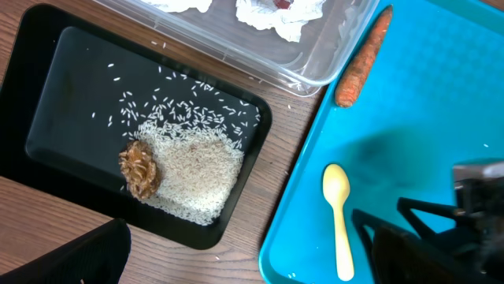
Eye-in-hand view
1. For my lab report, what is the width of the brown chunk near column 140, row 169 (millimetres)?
38 mm wide.
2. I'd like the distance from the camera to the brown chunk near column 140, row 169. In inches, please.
About 11.5 in from the camera.
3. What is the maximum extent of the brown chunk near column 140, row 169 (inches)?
2.6 in end to end.
